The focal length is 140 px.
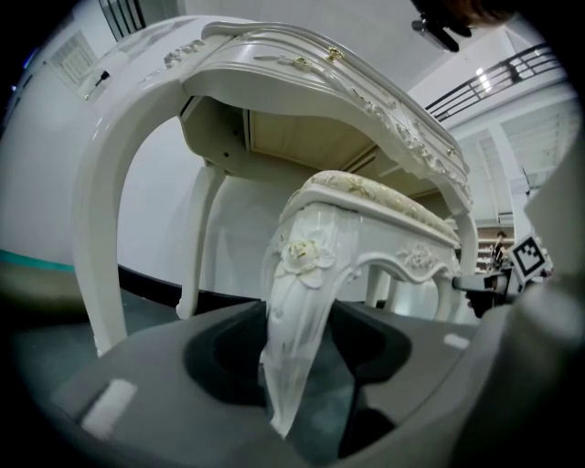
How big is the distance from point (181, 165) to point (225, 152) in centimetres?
24.8

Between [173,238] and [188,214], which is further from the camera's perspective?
[173,238]

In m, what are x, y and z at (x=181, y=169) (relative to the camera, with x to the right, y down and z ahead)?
(-0.462, -0.260, 0.431)

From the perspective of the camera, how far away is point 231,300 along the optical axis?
1.551 ft

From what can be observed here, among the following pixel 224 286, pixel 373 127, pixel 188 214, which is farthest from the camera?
pixel 224 286

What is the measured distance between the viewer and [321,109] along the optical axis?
0.499 ft

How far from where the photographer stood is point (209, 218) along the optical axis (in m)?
0.467

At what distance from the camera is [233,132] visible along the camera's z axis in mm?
373

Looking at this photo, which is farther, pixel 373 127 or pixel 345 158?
pixel 345 158

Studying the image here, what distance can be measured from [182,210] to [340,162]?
0.593 m

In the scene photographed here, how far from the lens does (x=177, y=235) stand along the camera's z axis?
0.430m

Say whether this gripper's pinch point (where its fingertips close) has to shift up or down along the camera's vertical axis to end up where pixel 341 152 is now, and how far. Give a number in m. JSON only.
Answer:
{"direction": "up", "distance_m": 0.287}

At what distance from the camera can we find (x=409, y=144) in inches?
6.97

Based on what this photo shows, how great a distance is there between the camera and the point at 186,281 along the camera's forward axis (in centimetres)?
36.0

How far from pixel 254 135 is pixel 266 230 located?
326mm

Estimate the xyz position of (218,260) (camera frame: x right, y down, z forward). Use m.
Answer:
(-0.290, 0.102, 0.473)

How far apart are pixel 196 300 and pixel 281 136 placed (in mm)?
587

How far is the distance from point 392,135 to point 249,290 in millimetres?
604

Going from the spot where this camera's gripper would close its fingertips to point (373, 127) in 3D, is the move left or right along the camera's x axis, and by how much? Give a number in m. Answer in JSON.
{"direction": "right", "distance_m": 0.114}

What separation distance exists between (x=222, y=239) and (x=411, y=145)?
596 mm

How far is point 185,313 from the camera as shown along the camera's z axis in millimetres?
360

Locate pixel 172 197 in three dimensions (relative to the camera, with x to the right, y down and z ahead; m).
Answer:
(-0.484, -0.141, 0.423)

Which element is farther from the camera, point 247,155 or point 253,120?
point 247,155

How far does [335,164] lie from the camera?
0.420 metres

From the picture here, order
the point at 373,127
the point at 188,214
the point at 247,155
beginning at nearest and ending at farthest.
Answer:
1. the point at 373,127
2. the point at 188,214
3. the point at 247,155

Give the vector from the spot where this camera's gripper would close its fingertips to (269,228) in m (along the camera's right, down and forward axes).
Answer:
(-0.112, -0.076, 0.414)

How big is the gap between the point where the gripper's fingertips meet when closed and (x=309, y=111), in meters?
0.228
